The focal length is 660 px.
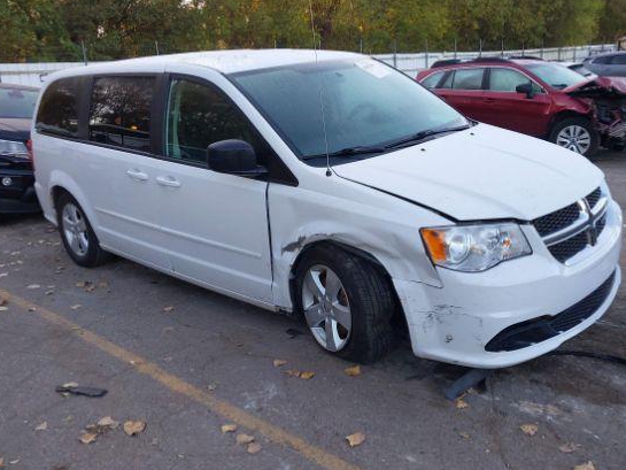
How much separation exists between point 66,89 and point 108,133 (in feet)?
3.38

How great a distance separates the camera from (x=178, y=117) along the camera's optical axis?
4.61 metres

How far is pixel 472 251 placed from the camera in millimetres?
3244

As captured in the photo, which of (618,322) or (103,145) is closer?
(618,322)

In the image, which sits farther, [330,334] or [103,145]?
[103,145]

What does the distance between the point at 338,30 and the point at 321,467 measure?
33329 millimetres

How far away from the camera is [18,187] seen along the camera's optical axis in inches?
307

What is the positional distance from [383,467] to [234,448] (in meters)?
0.74

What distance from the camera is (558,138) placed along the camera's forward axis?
33.6 ft

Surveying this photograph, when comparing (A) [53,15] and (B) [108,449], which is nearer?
(B) [108,449]

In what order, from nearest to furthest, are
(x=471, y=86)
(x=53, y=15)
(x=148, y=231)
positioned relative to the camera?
(x=148, y=231) < (x=471, y=86) < (x=53, y=15)

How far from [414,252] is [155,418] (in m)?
1.65

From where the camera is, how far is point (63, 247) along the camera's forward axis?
6.81 metres

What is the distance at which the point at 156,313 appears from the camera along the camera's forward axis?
5022mm

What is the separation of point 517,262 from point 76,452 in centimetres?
239

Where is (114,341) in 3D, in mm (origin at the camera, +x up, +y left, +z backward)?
(-738, 1373, -4578)

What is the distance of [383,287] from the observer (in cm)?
359

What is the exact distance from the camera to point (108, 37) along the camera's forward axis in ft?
90.7

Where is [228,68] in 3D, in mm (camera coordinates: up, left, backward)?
(1112, 568, -4413)

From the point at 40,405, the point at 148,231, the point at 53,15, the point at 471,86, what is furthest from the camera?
the point at 53,15

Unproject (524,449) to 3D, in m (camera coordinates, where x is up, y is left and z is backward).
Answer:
(-1.00, -0.98, -3.07)

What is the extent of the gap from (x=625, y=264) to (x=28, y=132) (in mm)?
6606

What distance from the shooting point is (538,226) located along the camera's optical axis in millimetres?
3341
